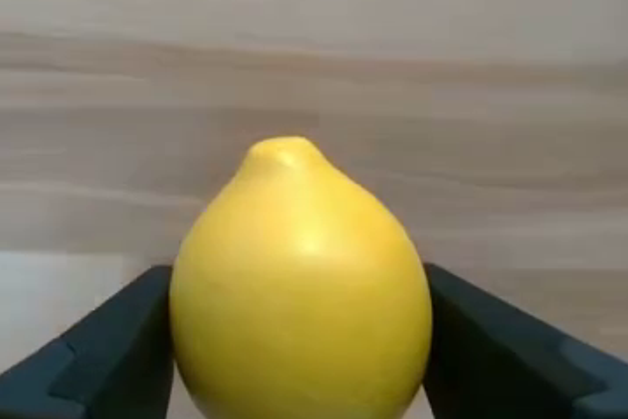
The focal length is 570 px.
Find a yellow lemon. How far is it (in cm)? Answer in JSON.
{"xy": [299, 293], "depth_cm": 8.0}
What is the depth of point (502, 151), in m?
0.139
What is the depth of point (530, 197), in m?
0.140
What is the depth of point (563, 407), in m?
0.061
